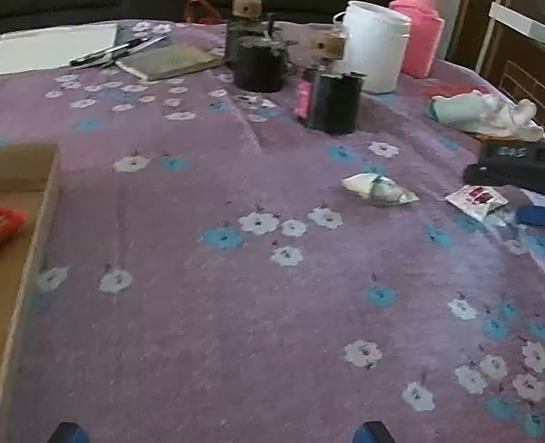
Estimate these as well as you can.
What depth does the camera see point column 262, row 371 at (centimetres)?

20.7 centimetres

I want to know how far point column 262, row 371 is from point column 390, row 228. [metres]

0.160 metres

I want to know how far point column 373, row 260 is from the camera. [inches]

11.3 inches

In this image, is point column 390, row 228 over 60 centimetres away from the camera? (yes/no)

no

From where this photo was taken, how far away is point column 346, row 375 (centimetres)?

21.4 centimetres

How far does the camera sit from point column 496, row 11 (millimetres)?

1255 millimetres

